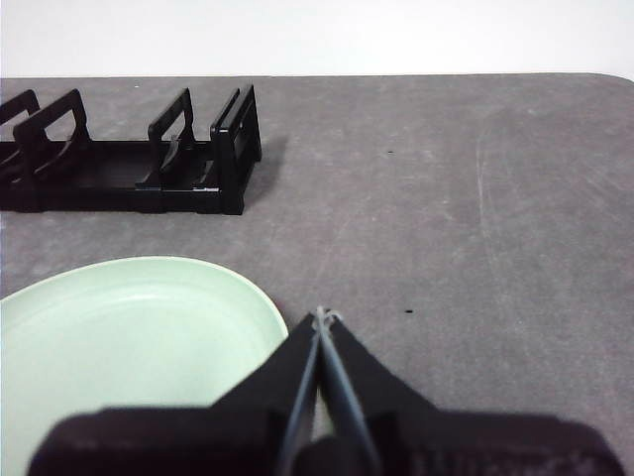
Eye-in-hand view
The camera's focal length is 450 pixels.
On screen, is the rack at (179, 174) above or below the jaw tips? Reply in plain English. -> In the image, the rack at (179, 174) is above the jaw tips.
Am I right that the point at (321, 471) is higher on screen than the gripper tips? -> No.
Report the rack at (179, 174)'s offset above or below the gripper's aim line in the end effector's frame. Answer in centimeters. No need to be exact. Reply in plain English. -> In the gripper's frame, the vertical correction needed to align with the rack at (179, 174) is 3 cm down.
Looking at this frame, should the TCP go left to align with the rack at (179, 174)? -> Yes.
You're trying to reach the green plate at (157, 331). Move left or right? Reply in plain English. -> To bring the tool in line with the green plate, nudge it left.
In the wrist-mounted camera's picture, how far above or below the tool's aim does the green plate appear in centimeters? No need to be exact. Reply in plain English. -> The up/down offset of the green plate from the tool axis, in the gripper's frame, is 9 cm down.
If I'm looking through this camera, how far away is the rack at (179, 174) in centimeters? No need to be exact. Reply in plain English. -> In this image, the depth of the rack at (179, 174) is roughly 44 cm.
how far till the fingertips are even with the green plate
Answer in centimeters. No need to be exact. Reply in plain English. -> In the pointing direction, the distance still to close between the jaws and the green plate is 13 cm.
